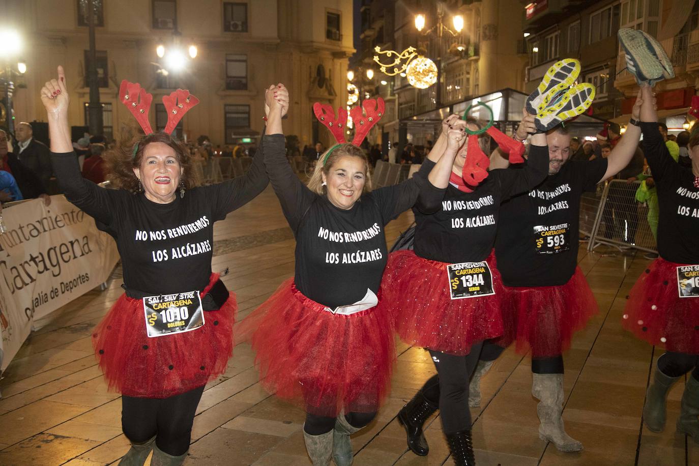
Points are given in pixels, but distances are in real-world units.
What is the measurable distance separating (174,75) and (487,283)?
1701 inches

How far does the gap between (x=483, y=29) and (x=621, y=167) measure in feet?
131

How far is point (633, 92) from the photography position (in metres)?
25.4

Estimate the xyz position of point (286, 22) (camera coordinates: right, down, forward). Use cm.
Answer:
(-426, -1414, 4572)

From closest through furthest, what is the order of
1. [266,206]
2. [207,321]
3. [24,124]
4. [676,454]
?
[207,321]
[676,454]
[24,124]
[266,206]

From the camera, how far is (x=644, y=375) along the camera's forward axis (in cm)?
570

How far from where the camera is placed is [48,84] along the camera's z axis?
3.13 m

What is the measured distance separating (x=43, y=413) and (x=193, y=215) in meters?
2.39

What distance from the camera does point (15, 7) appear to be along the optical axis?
43406 mm

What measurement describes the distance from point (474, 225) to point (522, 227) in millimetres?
562

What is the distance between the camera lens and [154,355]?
3.33m

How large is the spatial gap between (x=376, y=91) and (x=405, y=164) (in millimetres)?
57951

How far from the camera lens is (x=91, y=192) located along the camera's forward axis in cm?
325

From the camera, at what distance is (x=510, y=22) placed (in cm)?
4188

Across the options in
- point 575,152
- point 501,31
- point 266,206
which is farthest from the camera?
point 501,31

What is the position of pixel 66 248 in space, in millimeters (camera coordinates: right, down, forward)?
(-3466, 184, 8328)

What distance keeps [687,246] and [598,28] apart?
28025mm

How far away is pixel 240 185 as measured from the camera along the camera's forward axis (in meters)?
3.68

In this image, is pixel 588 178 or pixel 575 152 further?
pixel 575 152

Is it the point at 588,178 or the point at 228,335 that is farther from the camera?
the point at 588,178

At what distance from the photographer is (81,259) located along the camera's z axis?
28.3ft

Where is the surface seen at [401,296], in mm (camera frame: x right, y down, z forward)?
(311, 382, 4102)

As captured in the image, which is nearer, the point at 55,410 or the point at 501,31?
the point at 55,410
